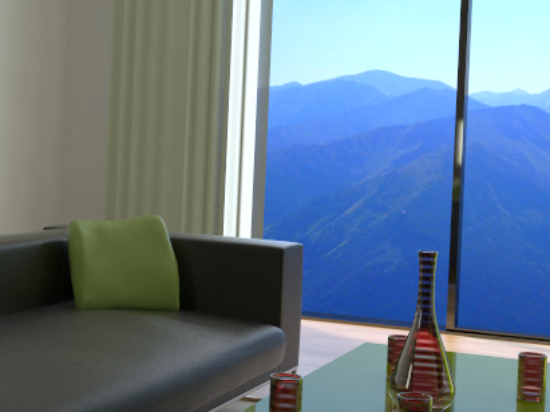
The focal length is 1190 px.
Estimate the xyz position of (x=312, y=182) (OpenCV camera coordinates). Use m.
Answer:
(0.39, -0.25, 12.66)

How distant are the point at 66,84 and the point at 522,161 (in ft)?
21.2

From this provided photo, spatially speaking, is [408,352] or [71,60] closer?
[408,352]

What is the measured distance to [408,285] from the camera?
41.7ft

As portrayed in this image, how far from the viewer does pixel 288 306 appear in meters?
4.42

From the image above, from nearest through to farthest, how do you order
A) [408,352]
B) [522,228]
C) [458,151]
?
[408,352], [458,151], [522,228]

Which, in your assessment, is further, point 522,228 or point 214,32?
point 522,228

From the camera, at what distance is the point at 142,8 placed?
22.6 ft

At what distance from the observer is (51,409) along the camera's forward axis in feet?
9.22

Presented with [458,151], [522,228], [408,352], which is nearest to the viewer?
[408,352]

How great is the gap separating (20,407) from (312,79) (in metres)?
10.0

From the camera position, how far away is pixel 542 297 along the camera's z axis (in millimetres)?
12451

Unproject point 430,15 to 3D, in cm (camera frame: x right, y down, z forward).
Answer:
(163, -201, 1255)

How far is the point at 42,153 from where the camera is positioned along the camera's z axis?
7.02m

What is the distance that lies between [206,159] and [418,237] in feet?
20.3

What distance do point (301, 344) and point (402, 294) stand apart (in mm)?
6918

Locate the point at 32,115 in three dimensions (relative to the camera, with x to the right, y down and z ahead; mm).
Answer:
(-1425, -531, 6893)

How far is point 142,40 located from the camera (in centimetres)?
691

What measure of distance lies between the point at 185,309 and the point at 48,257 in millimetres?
537

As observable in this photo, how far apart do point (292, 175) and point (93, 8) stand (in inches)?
224

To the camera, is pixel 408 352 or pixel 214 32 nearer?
pixel 408 352

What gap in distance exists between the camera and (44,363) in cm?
324

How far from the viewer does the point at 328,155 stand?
12.7 meters
